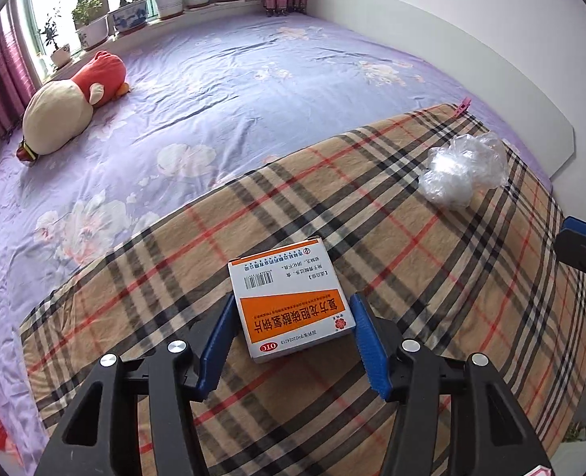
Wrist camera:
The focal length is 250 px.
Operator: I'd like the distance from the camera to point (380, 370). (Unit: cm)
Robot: The depth of point (380, 370) is 7.0 centimeters.
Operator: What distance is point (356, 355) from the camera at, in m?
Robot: From where the picture was taken, point (356, 355) is about 0.114 meters away.
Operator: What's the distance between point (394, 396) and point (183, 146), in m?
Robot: The 3D distance between point (394, 396) and point (183, 146) comes to 0.612 meters.
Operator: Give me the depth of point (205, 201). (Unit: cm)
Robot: Point (205, 201) has a depth from the camera of 15.7 centimeters.
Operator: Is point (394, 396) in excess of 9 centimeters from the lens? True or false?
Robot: False.
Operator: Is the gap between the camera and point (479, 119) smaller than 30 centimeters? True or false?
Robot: False.
